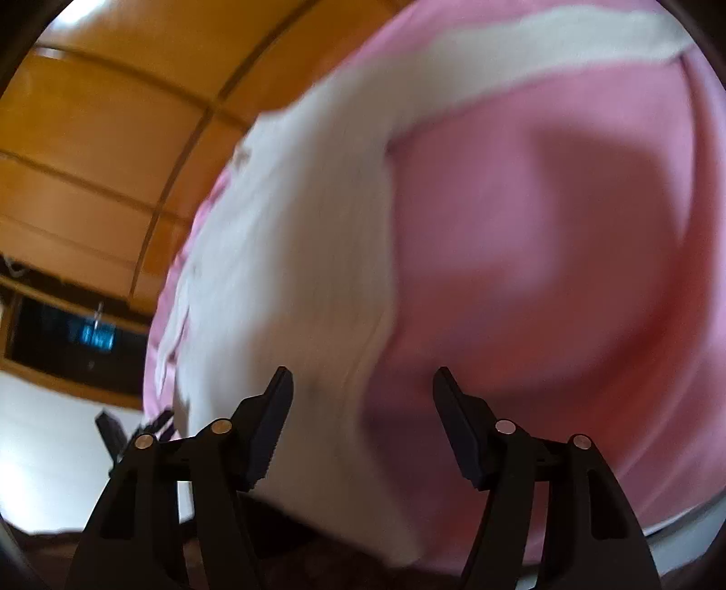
**what is distance of the point at x=301, y=311 to the camera
(Unit: cm)**
approximately 19.3 cm

**Between the point at x=235, y=120 and the point at x=555, y=388, what's closest to the camera?**
the point at x=555, y=388

**Depth of the point at x=441, y=266 minus depth of the point at x=485, y=423 (cm)?**
approximately 6.0 cm

**What's the camera's distance to the point at x=484, y=201 (cm)?**
approximately 12.6 cm

**How much distance separates the camera from the point at x=485, y=121 (cm)?**
approximately 13.4 cm

**I'm wondering how far the point at x=485, y=423 is from the point at x=301, y=311. (Unit: cm)**
approximately 14.7 cm

